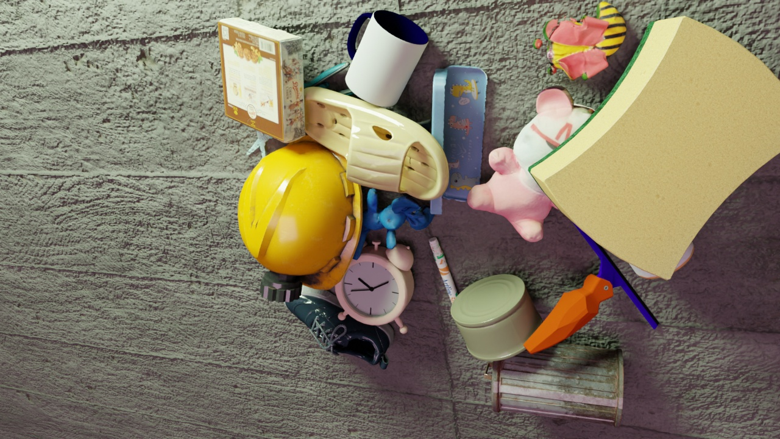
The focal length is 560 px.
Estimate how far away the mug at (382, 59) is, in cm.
74.7
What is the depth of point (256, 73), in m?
0.786
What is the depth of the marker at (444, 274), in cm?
94.3
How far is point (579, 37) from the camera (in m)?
0.650
